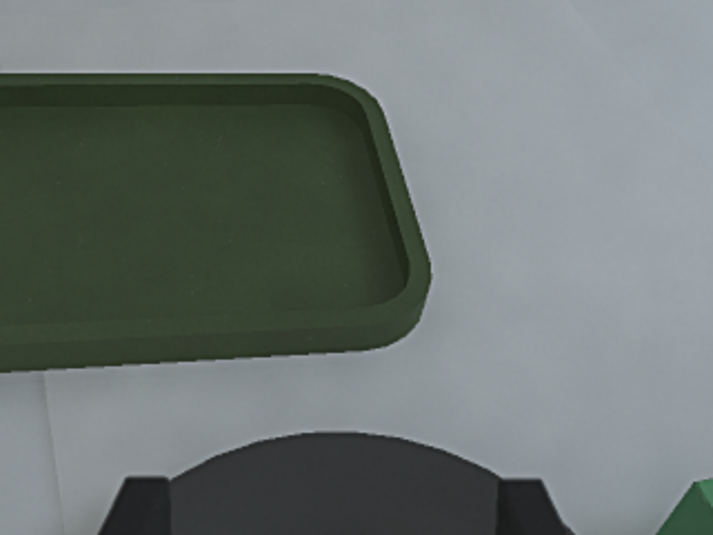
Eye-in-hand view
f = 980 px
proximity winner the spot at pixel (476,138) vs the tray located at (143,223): The tray located at (143,223)
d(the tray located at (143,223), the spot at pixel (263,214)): 42 millimetres
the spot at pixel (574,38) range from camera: 462 millimetres
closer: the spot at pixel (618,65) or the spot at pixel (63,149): The spot at pixel (63,149)
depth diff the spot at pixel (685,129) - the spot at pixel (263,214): 76 millimetres
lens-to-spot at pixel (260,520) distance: 260 millimetres
